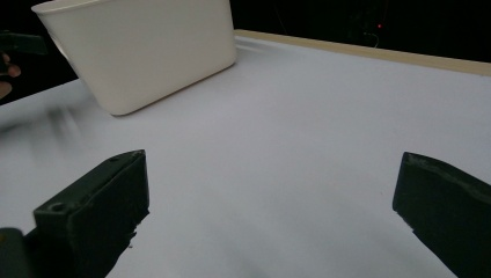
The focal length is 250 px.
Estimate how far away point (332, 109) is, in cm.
29.1
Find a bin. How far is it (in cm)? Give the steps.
Pixel: (144, 46)
Opposite edges: (66, 57), (235, 57)
Size in pixels = 235 - 66 = 169 px
True size: about 24.4 cm
Distance = focal length * true size / size in pixels = 250 * 24.4 / 169 = 36.1 cm
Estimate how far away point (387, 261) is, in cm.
15.6
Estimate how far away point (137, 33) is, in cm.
32.1
